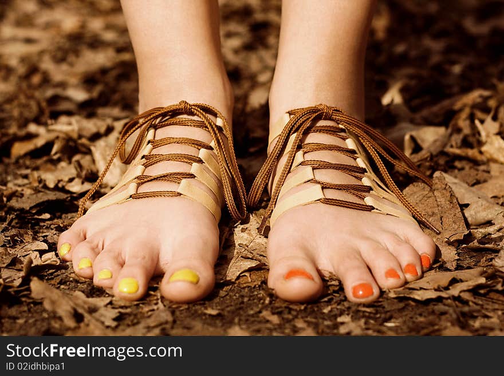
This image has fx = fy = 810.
I'm wondering how far the dead leaf on ground at <70, 307> is from the brown leaf at <439, 213>.
A. 40.8 cm B. 24.2 cm
Answer: B. 24.2 cm
Which is closer to the camera if you compare the brown leaf at <439, 213> and the dead leaf on ground at <70, 307>?
A. the dead leaf on ground B. the brown leaf
Answer: A. the dead leaf on ground
